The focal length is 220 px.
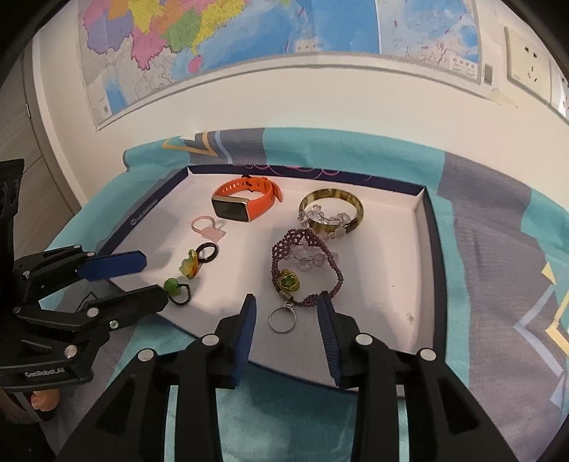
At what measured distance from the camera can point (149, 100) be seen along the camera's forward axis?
31.4 centimetres

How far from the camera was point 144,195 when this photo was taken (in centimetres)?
29.2

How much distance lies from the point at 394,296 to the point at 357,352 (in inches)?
3.46

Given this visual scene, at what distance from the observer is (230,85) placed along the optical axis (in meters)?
0.260

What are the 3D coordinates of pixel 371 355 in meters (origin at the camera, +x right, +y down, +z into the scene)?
(0.030, 0.038, 0.065)

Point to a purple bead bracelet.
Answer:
[305,263]

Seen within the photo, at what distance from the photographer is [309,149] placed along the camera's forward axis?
27.7 centimetres

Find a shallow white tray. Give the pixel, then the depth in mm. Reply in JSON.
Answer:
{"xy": [423, 220], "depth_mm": 172}

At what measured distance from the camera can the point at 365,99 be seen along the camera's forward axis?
216 millimetres

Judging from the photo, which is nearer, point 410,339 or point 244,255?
point 410,339

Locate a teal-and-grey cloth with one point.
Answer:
[498,248]

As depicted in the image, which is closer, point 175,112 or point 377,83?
point 377,83

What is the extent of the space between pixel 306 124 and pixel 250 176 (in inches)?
4.61

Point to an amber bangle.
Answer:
(330, 210)

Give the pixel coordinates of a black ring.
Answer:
[207,253]

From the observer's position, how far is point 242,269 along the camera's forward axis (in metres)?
0.174

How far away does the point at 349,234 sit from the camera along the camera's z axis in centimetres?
18.6

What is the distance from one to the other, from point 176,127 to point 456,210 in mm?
479

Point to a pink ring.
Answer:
(206, 227)

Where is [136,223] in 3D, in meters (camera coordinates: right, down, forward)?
(-0.173, -0.026, 0.210)

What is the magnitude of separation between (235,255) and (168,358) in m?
0.121

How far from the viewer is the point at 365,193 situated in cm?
20.8
